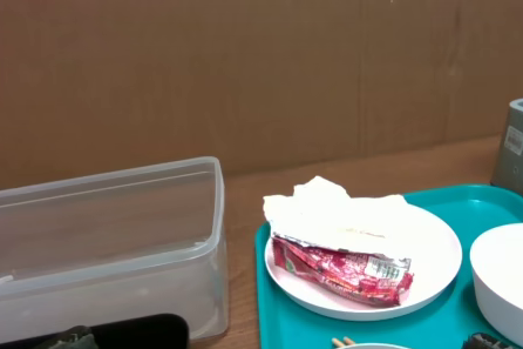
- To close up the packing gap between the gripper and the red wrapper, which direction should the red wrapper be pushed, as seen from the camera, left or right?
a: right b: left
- b: left
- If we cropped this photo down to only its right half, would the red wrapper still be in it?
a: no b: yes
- b: yes
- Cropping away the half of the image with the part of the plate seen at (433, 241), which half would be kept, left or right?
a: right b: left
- b: left
